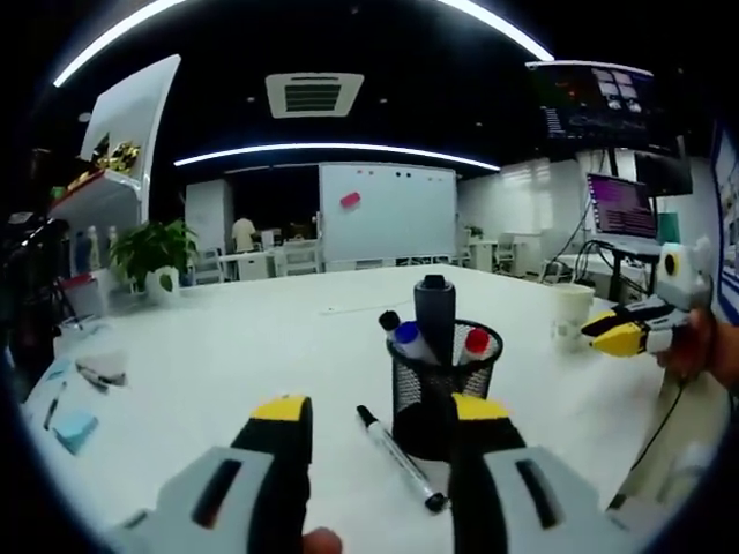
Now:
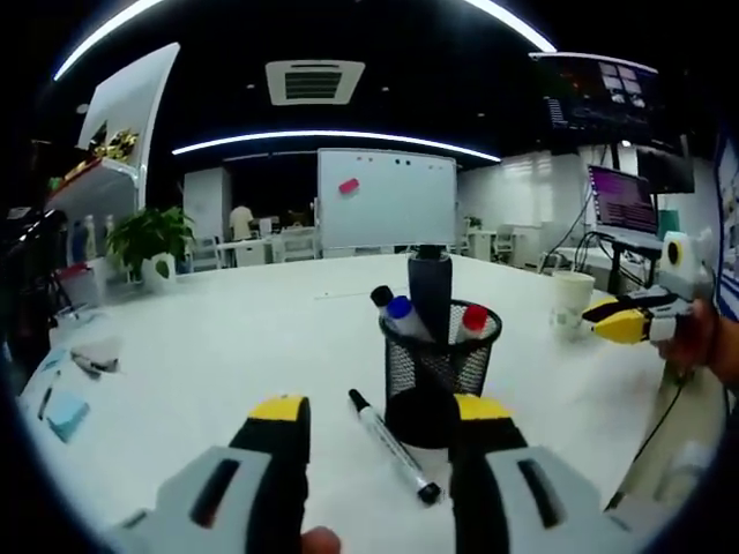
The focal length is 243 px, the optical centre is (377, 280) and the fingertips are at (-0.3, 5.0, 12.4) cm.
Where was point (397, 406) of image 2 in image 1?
[404, 421]
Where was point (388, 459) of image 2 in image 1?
[396, 472]
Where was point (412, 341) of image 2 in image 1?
[419, 363]
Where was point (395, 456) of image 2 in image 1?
[403, 468]
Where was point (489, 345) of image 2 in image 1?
[490, 365]
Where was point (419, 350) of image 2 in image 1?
[425, 371]
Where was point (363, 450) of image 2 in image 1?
[372, 463]
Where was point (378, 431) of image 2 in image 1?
[386, 445]
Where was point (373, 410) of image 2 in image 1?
[381, 425]
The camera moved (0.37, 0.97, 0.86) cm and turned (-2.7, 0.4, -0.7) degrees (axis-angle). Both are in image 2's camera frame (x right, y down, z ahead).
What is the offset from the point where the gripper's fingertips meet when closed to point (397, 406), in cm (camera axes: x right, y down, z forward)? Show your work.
In image 1: (404, 421)
Lens distortion: too large to triangulate
Depth by eye ≈ 16.2 cm
Right of the camera ≈ 1.5 cm
Down from the camera ≈ 9.4 cm
Offset = (right, down, depth) - fingertips = (1.5, 9.4, 16.2) - (-0.3, 5.0, 12.4) = (1.8, 4.4, 3.8) cm
Would the fingertips close on that exact spot? no
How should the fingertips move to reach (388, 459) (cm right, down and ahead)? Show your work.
In image 1: (396, 472)
Lens distortion: too large to triangulate
Depth by eye ≈ 14.5 cm
Right of the camera ≈ 0.8 cm
Down from the camera ≈ 13.4 cm
Offset = (right, down, depth) - fingertips = (0.8, 13.4, 14.5) - (-0.3, 5.0, 12.4) = (1.1, 8.4, 2.1) cm
Would the fingertips close on that exact spot? no
